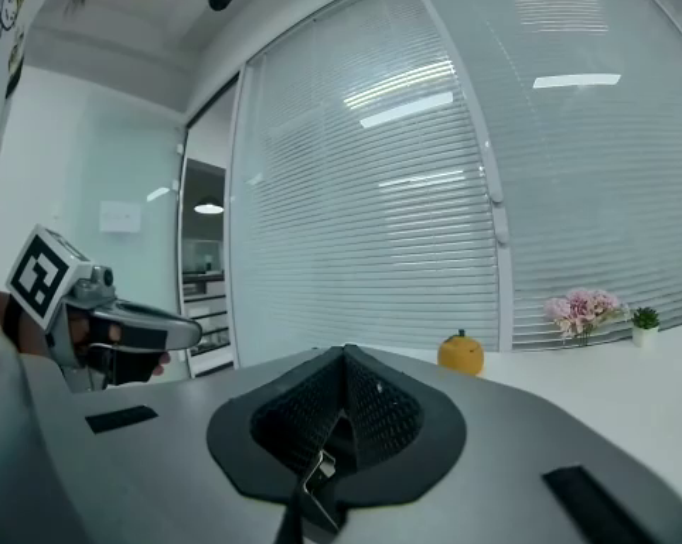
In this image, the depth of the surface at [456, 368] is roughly 386 millimeters.
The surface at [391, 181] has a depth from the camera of 565 millimeters.
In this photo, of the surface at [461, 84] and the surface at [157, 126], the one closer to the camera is the surface at [461, 84].
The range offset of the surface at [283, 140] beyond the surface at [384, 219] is 191 millimeters.
